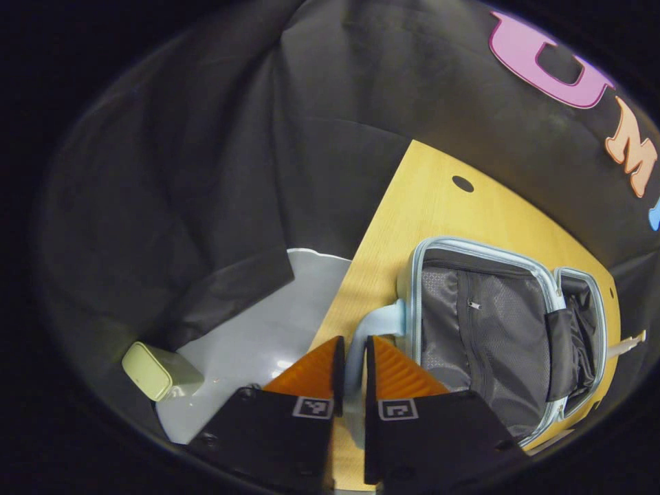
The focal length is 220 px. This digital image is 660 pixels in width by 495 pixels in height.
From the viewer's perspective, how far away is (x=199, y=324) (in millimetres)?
712

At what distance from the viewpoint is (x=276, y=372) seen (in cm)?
74.0

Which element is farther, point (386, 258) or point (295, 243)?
point (295, 243)

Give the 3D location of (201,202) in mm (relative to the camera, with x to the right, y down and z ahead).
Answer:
(-319, -124, 465)

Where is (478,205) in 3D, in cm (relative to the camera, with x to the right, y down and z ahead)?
(28.4, -9.5, 35.0)

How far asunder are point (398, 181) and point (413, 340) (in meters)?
0.296

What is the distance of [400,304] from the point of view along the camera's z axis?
0.555 ft

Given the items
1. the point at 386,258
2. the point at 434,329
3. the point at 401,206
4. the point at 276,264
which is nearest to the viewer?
the point at 434,329

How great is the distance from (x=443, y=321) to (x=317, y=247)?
2.658 feet

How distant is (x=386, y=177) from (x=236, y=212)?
0.442 m

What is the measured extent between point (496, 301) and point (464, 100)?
45.5cm

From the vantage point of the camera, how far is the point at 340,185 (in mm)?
654

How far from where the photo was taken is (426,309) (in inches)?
7.01

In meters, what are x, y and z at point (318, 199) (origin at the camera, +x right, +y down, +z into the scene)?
(-0.041, -0.183, 0.717)

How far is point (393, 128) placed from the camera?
1.481 feet

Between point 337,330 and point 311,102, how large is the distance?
54.4cm

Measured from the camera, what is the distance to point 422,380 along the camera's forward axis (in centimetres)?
7.9

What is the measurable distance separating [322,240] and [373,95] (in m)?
0.651

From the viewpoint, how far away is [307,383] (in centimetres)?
8.3

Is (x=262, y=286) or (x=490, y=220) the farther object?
(x=262, y=286)

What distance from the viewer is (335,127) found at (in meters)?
0.485

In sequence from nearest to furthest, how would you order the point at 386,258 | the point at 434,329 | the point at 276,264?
the point at 434,329 → the point at 386,258 → the point at 276,264

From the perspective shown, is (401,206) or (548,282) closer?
(548,282)
